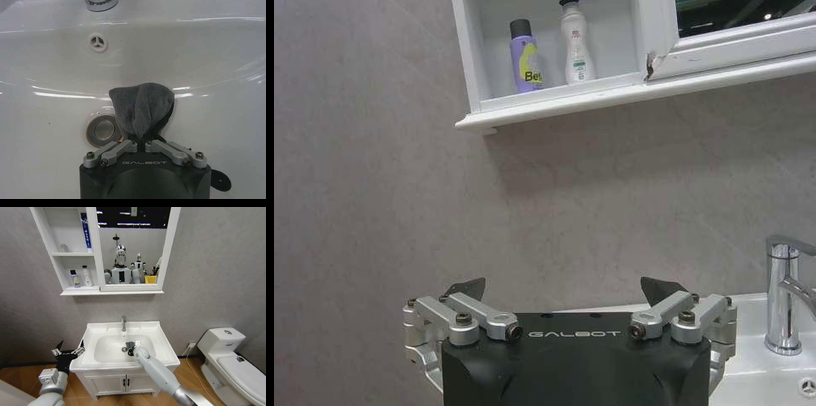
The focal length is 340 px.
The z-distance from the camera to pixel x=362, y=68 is 65 centimeters.
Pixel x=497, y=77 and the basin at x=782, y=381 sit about 69 centimeters from each other.
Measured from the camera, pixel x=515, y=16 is 60 centimeters away.
